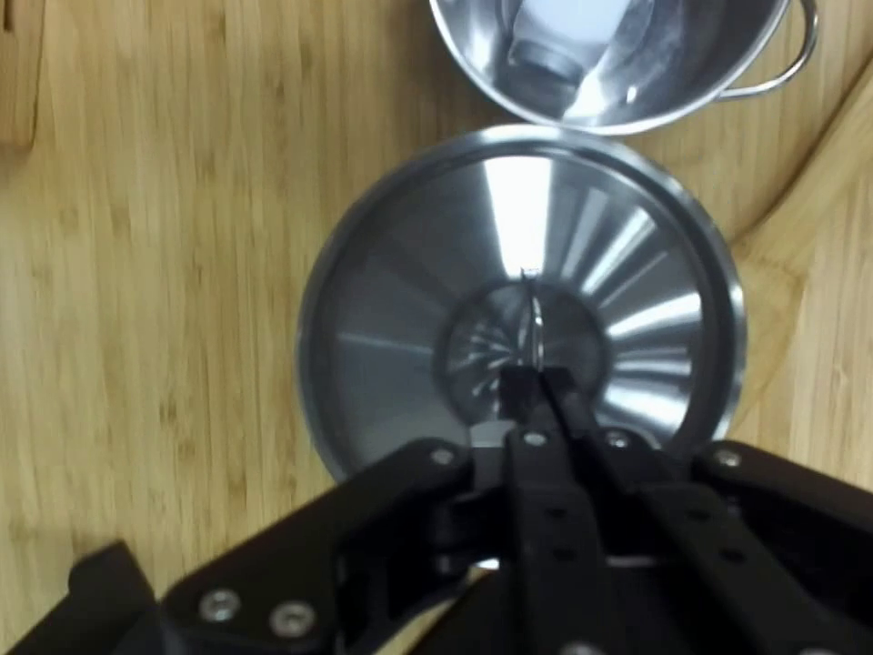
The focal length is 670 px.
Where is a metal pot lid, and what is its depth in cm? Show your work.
Position in the image: (528, 224)
Endpoints: (301, 309), (739, 282)
Size in pixels = √((739 - 301)² + (309 - 282)²) = 439 px
Physical size ≈ 10.9 cm
Depth = focal length · physical size / size in pixels = 670 · 10.9 / 439 = 16.6 cm
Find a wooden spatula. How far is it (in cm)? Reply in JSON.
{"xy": [775, 246], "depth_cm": 27.0}
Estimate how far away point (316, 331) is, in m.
0.172
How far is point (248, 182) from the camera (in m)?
0.292
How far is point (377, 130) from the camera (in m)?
0.285
